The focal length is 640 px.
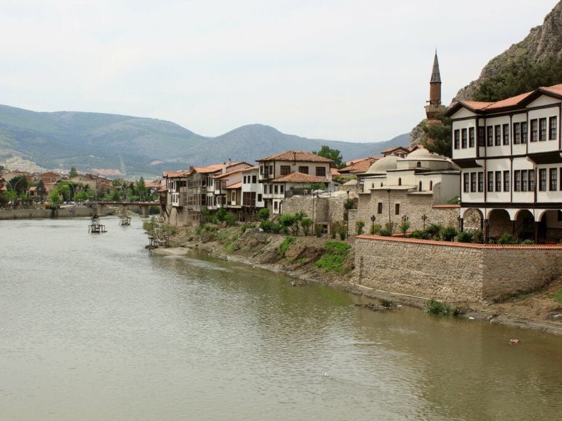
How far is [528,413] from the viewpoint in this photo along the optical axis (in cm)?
2027

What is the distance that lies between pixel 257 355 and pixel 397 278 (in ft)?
42.3

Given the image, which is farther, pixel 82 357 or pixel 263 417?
pixel 82 357

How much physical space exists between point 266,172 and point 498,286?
3797 cm

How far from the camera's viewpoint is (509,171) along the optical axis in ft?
119

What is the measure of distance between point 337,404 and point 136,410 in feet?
21.6

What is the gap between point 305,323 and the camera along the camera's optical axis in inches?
1238

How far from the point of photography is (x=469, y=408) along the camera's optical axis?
20691 mm

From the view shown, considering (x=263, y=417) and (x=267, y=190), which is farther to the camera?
(x=267, y=190)

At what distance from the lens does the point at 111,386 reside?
74.7ft

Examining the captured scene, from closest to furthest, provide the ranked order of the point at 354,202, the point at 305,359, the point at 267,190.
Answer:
the point at 305,359
the point at 354,202
the point at 267,190

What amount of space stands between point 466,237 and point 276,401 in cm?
1686

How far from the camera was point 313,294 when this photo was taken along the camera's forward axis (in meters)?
38.3

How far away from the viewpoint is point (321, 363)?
25.2 m

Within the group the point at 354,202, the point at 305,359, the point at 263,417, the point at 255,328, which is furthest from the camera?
the point at 354,202

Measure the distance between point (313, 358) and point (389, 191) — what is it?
22446mm

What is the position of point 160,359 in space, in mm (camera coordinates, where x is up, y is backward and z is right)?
(-6032, -25945, -4906)

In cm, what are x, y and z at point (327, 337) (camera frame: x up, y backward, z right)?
(-571, -2878, 208)

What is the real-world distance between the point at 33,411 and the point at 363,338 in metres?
14.0

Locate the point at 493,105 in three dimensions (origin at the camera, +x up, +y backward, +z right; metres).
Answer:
(6.05, -37.07, 12.25)

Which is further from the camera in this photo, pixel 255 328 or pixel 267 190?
pixel 267 190

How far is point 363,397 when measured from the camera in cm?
2159

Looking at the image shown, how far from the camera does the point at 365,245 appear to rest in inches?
1554
